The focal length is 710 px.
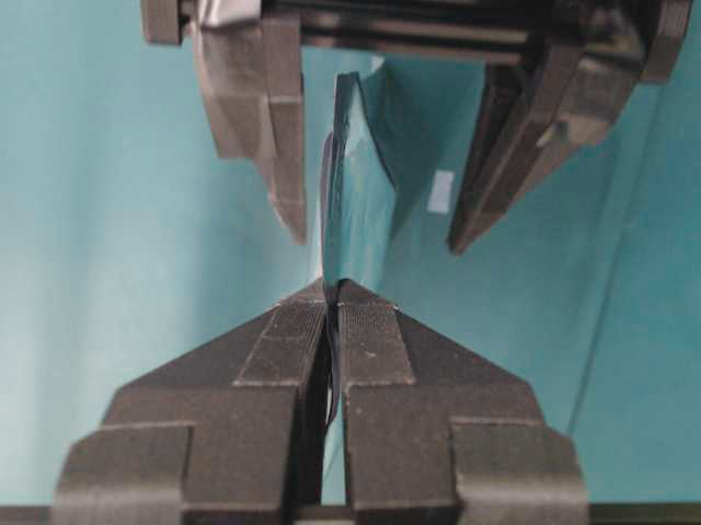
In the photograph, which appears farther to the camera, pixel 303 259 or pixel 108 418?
pixel 303 259

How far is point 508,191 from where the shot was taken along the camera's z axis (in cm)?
18.6

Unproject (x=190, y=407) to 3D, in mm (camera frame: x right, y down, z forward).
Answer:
(-18, 16, 84)

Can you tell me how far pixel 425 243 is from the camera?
31.0cm

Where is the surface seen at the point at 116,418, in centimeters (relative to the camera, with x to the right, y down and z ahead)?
(-2.6, 1.7, 8.1)

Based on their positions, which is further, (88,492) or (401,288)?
(401,288)

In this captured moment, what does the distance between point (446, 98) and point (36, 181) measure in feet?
0.56

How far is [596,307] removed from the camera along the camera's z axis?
326mm

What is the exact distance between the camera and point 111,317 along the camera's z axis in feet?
1.03

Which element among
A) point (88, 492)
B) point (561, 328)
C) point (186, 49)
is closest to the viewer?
point (88, 492)

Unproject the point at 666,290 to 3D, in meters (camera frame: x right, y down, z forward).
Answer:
(0.147, 0.008, 0.326)

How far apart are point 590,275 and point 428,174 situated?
3.51 inches

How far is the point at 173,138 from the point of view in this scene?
0.29 metres

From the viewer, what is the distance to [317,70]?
28.0 cm

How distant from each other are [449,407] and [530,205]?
23.9 centimetres

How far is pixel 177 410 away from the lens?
8.3 cm

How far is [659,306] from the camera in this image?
1.077ft

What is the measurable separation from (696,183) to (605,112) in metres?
0.17

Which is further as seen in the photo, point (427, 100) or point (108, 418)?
point (427, 100)

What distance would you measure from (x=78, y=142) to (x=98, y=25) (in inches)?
1.83

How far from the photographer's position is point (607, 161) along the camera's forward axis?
30.3 cm

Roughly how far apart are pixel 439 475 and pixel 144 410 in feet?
0.11

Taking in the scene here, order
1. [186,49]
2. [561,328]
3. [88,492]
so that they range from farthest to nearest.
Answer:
[561,328], [186,49], [88,492]
